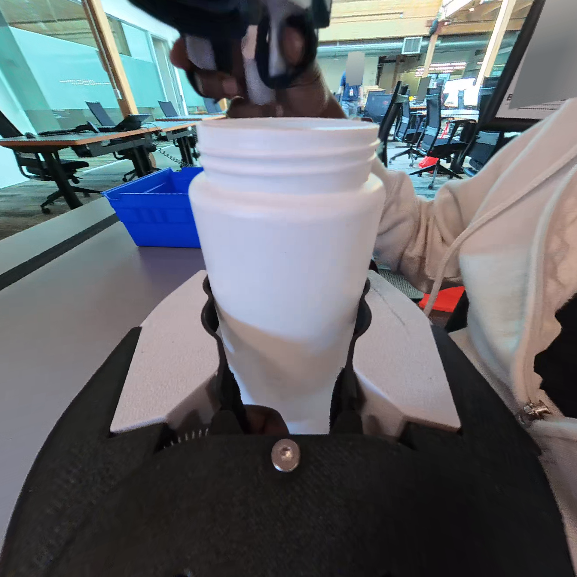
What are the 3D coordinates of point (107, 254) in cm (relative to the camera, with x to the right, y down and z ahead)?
(-33.1, -6.1, 44.3)

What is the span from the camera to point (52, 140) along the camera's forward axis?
1.75 meters

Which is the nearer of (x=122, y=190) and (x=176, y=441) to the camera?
(x=176, y=441)

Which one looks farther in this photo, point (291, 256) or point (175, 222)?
point (175, 222)

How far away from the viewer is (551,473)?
137 mm

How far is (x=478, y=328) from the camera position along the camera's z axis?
203 mm

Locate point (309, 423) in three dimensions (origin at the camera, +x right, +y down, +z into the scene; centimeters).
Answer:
(1.2, 7.3, 13.1)

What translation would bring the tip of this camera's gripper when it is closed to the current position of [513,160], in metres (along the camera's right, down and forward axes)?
(0.209, -0.109, 0.081)

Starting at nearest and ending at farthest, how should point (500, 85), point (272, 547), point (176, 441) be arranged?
1. point (272, 547)
2. point (176, 441)
3. point (500, 85)

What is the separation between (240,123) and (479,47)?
7778 millimetres

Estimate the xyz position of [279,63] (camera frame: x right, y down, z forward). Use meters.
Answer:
(-0.006, -0.146, 0.156)

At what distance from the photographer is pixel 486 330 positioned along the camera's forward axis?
173mm

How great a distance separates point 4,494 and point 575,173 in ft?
1.37

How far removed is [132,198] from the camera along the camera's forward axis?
0.39 m

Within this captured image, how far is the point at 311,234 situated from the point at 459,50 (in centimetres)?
769.5

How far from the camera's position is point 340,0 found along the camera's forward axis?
190.43 inches

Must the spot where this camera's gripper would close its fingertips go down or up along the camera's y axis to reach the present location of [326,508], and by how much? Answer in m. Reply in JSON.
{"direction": "down", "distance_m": 0.048}

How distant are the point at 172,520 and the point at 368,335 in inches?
2.66

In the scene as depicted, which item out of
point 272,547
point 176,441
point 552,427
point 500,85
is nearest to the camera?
point 272,547

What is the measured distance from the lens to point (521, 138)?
0.783ft

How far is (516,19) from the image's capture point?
4155 millimetres

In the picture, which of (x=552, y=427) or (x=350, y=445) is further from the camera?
(x=552, y=427)

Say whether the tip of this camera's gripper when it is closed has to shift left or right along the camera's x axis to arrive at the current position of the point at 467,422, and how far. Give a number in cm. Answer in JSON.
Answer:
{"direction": "right", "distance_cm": 4.4}

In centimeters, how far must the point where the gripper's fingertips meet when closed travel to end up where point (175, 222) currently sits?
35.1

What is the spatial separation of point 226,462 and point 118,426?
3.0 centimetres

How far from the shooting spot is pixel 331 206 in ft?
0.21

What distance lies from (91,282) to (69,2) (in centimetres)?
673.2
